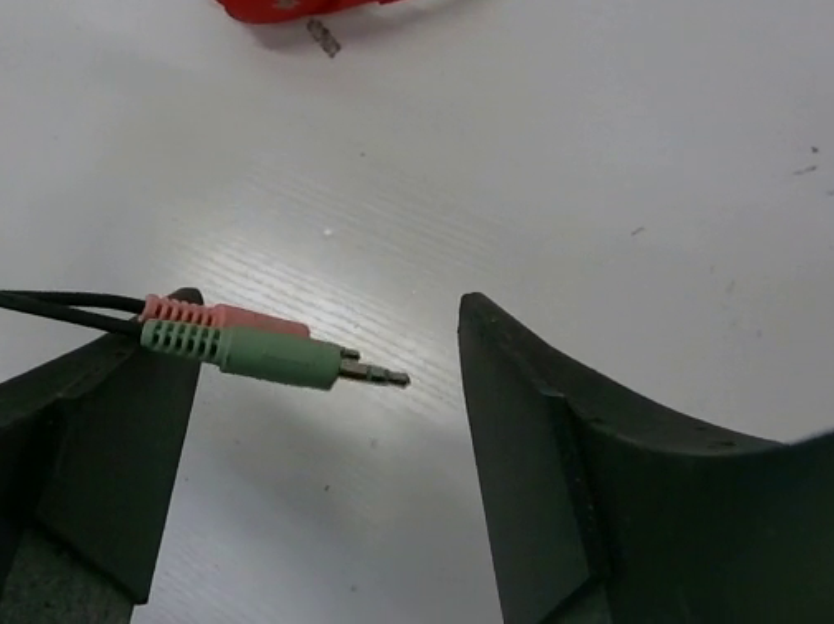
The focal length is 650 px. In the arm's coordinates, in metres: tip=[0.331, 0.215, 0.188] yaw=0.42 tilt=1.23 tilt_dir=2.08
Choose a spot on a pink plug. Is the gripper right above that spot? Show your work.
Pink plug: at (162, 309)
Spot straight below the gripper: (435, 384)
Offset right in the picture ≈ -0.025 m
Offset up in the picture ≈ -0.006 m (measured parallel to the ground, though from here the point appears above the landing spot)
Picture right, in the arm's axes = (cos(yaw), sin(yaw)) = (cos(0.42), sin(0.42)) = (0.913, 0.408)
Picture up, in the arm's axes = (-sin(yaw), cos(yaw)) = (-0.408, 0.913)
Move = offset right × picture right + offset up × picture up = -0.025 × (0.913, 0.408) + (-0.006) × (-0.408, 0.913) = (-0.020, -0.016) m
Goal = tip + move = (0.331, 0.215) + (-0.020, -0.016) = (0.311, 0.199) m
Distance to move = √((-0.020)² + (-0.016)²) = 0.026 m
Lined up (within 0.02 m)? 0.026 ≥ 0.02, so no
